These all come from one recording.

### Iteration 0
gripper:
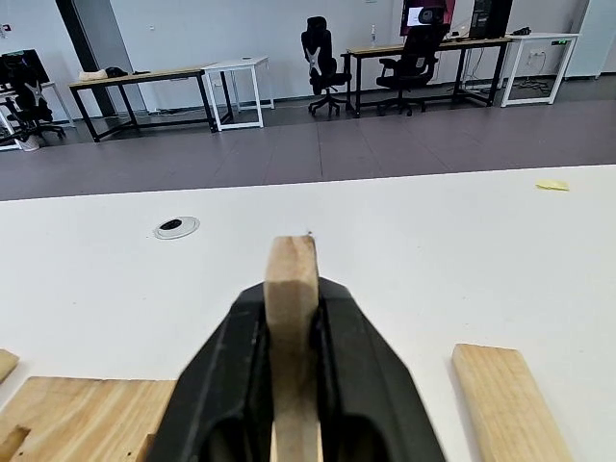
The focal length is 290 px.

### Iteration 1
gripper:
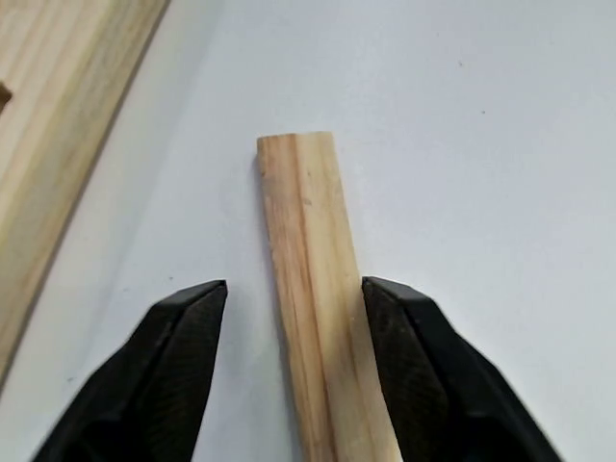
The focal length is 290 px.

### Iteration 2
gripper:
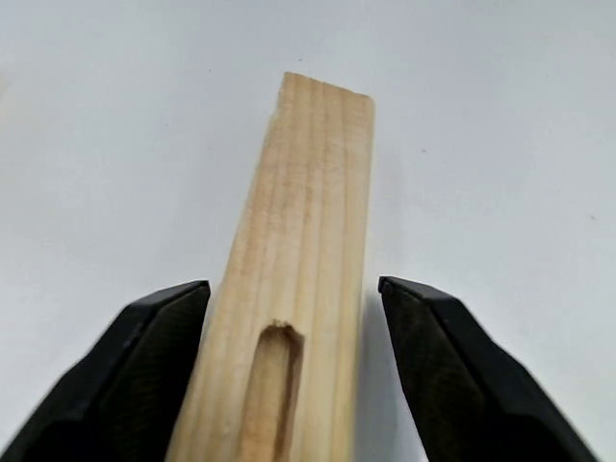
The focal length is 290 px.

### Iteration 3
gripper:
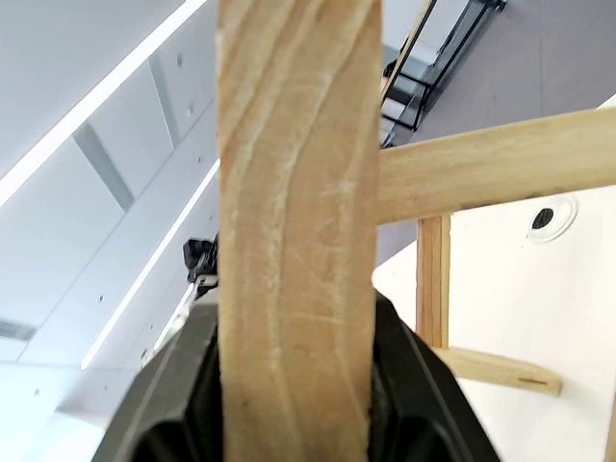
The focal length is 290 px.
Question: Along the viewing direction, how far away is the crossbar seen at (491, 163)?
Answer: 3.7 inches.

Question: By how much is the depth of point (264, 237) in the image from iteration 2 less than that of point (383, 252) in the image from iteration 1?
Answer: 1.0 inches.

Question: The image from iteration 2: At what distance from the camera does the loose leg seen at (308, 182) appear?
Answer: 3.7 inches.

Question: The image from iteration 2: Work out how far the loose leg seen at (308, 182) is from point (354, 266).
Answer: 1.2 inches.

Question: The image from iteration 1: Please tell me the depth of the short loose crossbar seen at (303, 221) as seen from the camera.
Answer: 3.9 inches.

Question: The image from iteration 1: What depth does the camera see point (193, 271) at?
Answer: 4.3 inches.

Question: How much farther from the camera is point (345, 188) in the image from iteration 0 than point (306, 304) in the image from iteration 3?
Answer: 14.4 inches.

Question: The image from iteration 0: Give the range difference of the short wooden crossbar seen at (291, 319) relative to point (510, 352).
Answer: -4.5 inches.

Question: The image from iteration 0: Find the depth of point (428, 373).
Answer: 7.8 inches.

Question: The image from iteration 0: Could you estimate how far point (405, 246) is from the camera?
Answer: 12.1 inches.

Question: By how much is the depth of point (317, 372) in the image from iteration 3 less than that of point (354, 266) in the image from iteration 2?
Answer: 1.0 inches.

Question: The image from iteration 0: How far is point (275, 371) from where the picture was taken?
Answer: 2.9 inches.

